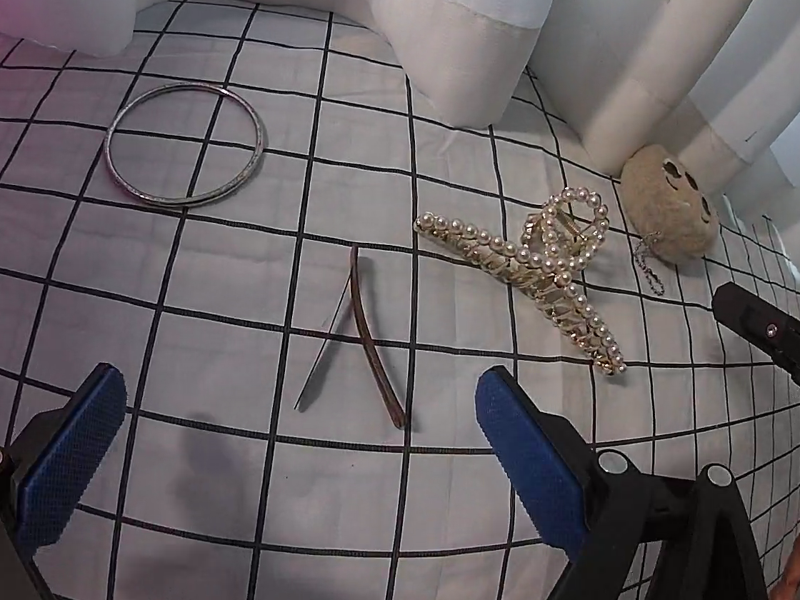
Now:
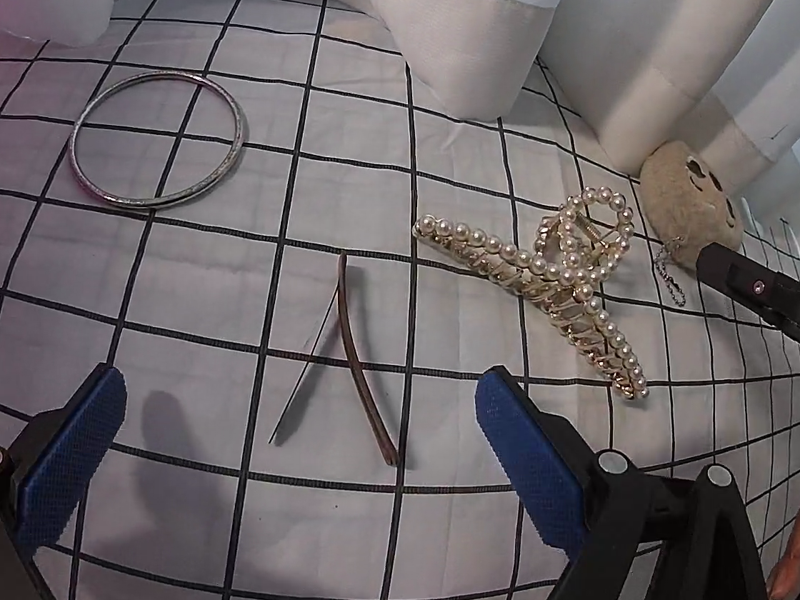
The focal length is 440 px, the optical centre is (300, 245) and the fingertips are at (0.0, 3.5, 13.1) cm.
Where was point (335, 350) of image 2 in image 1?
[349, 329]
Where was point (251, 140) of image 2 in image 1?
[270, 146]
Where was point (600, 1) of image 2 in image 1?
[585, 17]
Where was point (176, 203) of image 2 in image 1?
[206, 202]
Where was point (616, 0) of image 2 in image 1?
[600, 16]
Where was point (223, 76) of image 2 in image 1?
[242, 88]
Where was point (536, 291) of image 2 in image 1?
[522, 278]
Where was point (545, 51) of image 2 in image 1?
[534, 64]
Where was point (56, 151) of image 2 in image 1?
[91, 154]
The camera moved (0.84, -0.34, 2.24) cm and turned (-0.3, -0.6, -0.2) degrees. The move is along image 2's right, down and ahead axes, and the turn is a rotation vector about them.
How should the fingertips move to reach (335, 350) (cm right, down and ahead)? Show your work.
Match in image 1: (349, 329)
Lens distortion: small
Corrected for the turn = (349, 329) rotated by (0.3, 0.6, 0.2) degrees = (353, 327)
Parallax in y = 327 - 350 = -23 px
Pixels from centre = 327 - 245 = 82 px
Depth = (focal length × move down - pixels from centre × move ahead) / parallax = (440 × (-0.34) - 82 × 2.24) / (-23) = (-149.6 - 183.68) / (-23) = -333.28 / (-23) = 14.5 cm
Right of the camera = (x - centre x) × depth / focal length = (335 - 300) × 14.5 / 440 = 1.2 cm
Down from the camera = (y - centre y) × depth / focal length = (350 - 245) × 14.5 / 440 = 3.5 cm
Offset = (right, down, depth) - fingertips = (1.2, 3.5, 14.5) - (0.0, 3.5, 13.1) = (1.2, 0.0, 1.4) cm
Between the fingers? maybe
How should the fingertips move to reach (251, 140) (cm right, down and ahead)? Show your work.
Match in image 1: (270, 146)
Lens distortion: small
Corrected for the turn = (270, 146) rotated by (0.3, 0.6, 0.2) degrees = (275, 144)
Parallax in x = 275 - 251 = 24 px
Pixels from centre = 275 - 300 = -25 px
Depth = (focal length × move right - pixels from centre × move ahead) / parallax = (440 × 0.84 - (-25) × 2.24) / 24 = (369.6 - (-56)) / 24 = 425.6 / 24 = 17.7 cm
Right of the camera = (x - centre x) × depth / focal length = (251 - 300) × 17.7 / 440 = -2.0 cm
Down from the camera = (y - centre y) × depth / focal length = (140 - 245) × 17.7 / 440 = -4.2 cm
Offset = (right, down, depth) - fingertips = (-2.0, -4.2, 17.7) - (0.0, 3.5, 13.1) = (-2.0, -7.7, 4.6) cm
Between the fingers? no
